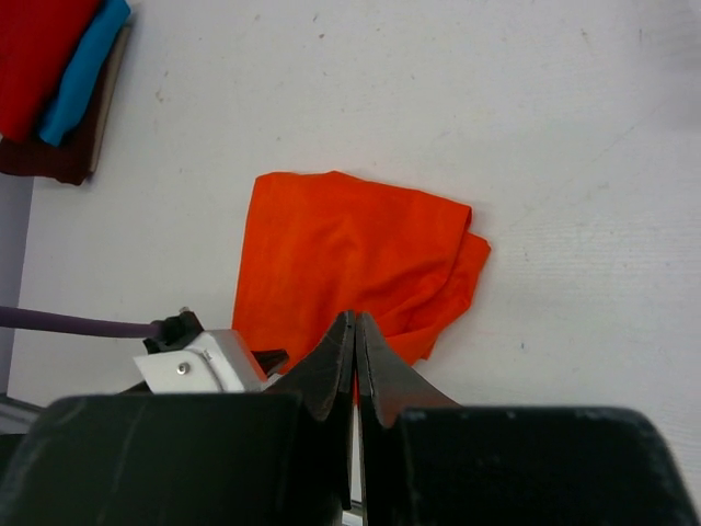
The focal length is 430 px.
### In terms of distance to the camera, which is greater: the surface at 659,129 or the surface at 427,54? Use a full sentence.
Between the surface at 427,54 and the surface at 659,129, the one that lies farther from the camera is the surface at 427,54.

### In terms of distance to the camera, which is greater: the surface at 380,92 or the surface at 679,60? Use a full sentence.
Between the surface at 679,60 and the surface at 380,92, the one that lies farther from the camera is the surface at 380,92.

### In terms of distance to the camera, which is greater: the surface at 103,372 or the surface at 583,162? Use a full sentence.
Between the surface at 583,162 and the surface at 103,372, the one that lies farther from the camera is the surface at 103,372.

